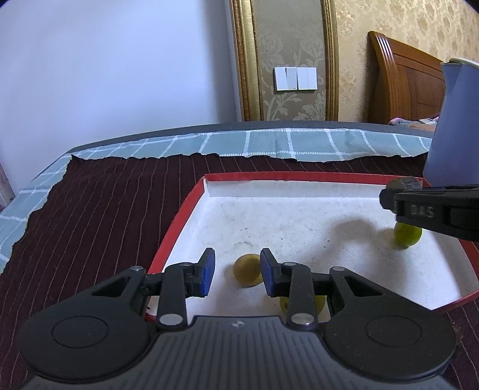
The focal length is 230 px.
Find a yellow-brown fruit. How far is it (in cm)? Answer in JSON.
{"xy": [246, 270], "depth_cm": 17.9}
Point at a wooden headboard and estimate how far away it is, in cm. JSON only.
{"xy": [404, 87], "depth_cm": 73.4}
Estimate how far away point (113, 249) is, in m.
0.239
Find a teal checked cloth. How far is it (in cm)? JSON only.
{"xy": [269, 144], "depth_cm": 44.3}
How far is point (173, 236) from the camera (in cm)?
20.8
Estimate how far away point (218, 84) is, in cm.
77.1
